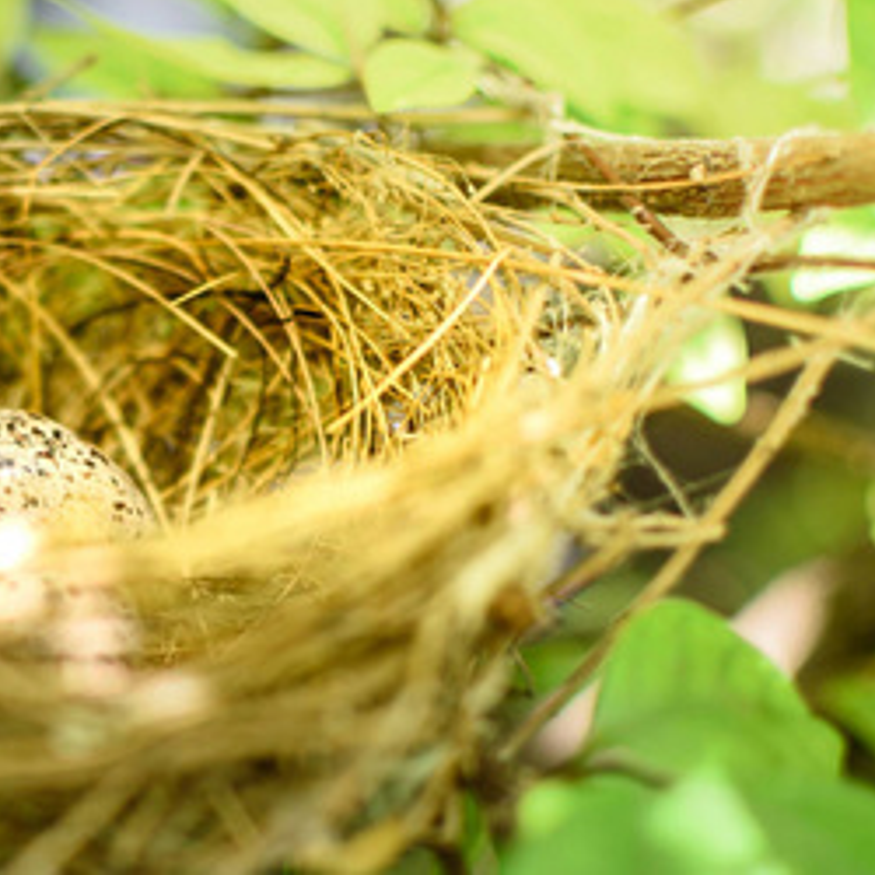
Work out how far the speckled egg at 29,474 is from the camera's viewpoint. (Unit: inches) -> 5.4 in
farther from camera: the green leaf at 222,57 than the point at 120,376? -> no
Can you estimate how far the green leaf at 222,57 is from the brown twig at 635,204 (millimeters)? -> 34 mm
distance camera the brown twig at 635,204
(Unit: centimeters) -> 12.6 cm
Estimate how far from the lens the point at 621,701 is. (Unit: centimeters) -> 10.1 cm
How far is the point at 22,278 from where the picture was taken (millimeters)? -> 153 mm
